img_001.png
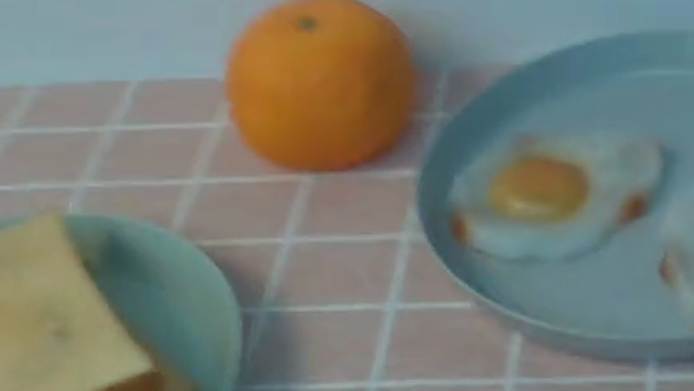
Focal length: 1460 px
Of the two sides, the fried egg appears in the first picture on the right.
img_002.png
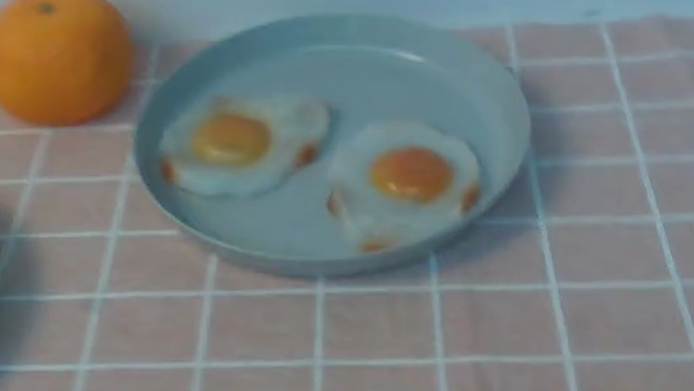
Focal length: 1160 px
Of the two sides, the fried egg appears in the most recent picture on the left.
